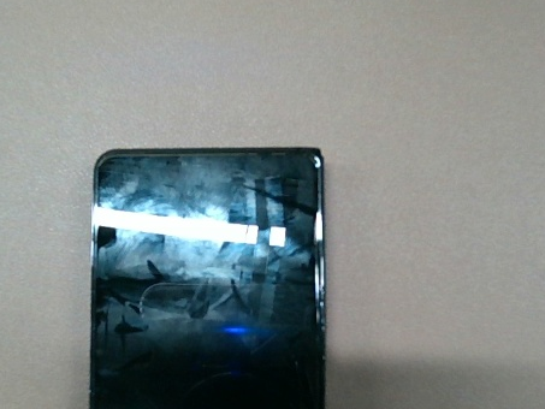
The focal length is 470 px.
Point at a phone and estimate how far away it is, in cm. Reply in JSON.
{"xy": [209, 322], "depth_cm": 13.6}
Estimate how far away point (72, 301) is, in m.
0.152
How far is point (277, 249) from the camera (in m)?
0.136
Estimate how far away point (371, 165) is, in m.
0.153
